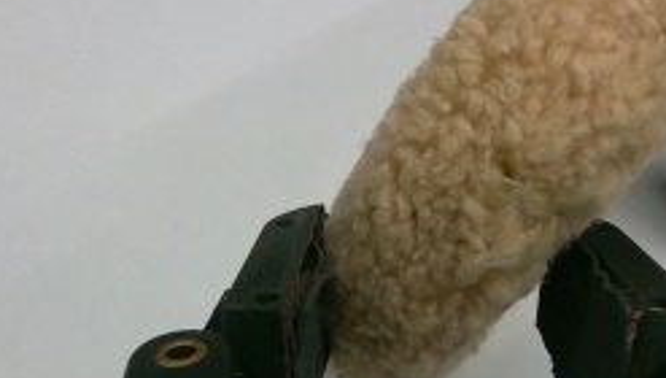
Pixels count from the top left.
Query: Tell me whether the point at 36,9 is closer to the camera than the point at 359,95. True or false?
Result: false
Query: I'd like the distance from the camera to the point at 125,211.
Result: Around 213 mm.
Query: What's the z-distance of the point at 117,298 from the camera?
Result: Looks like 188 mm.
